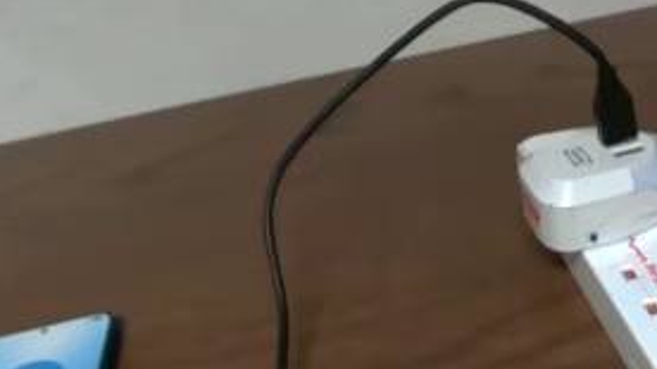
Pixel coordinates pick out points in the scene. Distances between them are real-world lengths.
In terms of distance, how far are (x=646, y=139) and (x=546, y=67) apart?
0.714 feet

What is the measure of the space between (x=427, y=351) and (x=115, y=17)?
376mm

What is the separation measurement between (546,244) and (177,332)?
18.2 cm

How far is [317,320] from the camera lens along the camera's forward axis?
0.367 meters

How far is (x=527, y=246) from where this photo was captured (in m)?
0.381

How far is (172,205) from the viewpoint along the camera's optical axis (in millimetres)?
483

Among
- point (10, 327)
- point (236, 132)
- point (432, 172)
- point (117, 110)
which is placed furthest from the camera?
point (117, 110)

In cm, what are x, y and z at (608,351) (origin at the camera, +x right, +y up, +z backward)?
(11.5, -6.9, -31.3)

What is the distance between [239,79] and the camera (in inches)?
24.07

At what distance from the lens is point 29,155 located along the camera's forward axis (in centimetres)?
58.8

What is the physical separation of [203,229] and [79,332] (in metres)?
0.101

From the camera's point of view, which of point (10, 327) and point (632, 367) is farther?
point (10, 327)

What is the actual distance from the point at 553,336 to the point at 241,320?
5.81 inches

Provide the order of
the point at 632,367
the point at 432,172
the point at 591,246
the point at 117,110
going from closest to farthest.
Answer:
the point at 632,367, the point at 591,246, the point at 432,172, the point at 117,110

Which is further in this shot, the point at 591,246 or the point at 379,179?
the point at 379,179

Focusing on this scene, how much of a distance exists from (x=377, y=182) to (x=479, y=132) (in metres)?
0.077

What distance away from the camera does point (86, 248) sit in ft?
1.519

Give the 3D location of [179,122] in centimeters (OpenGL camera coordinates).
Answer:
(-11.1, 4.6, -58.5)

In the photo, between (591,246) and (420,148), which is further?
(420,148)

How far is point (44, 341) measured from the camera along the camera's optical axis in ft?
1.243

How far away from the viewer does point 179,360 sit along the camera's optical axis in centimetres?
36.3

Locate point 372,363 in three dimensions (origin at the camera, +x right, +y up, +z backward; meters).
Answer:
(0.019, -0.078, -0.335)

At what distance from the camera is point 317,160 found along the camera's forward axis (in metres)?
0.493
